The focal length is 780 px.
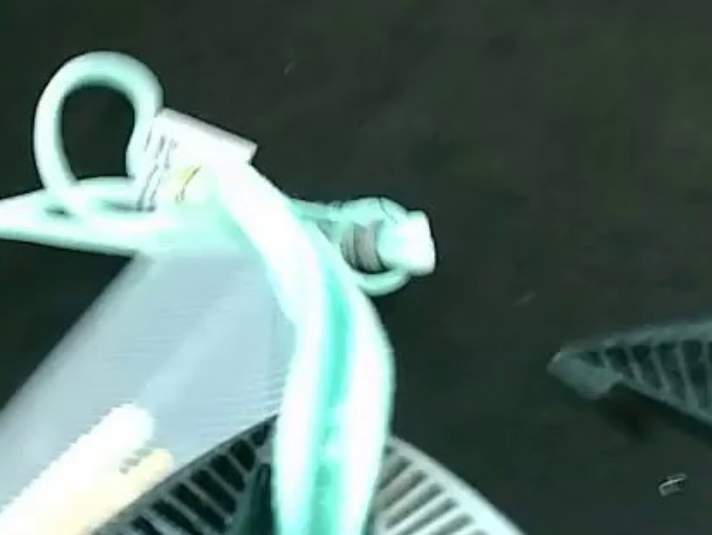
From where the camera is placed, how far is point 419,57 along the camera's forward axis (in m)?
0.217

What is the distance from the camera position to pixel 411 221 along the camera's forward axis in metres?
0.208

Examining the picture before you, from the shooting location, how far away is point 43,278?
0.222 meters

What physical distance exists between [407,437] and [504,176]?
0.239 feet

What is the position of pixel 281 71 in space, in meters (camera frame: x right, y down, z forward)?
(-0.021, -0.055, 0.225)

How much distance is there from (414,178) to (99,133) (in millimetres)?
94

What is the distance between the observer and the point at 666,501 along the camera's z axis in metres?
0.192

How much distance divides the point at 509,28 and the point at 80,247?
0.133 meters

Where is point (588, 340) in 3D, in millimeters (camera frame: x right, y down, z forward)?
(60, 19, 201)

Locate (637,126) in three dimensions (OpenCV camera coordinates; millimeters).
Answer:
(73, -37, 209)

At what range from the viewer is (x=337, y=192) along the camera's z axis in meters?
0.214

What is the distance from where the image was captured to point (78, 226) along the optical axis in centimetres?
22.3

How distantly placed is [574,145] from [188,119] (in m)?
0.107

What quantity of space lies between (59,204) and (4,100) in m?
0.037

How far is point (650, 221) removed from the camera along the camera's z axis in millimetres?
204

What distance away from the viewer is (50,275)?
8.75 inches

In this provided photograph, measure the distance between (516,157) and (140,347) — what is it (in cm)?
10.9

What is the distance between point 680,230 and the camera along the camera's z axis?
0.667ft
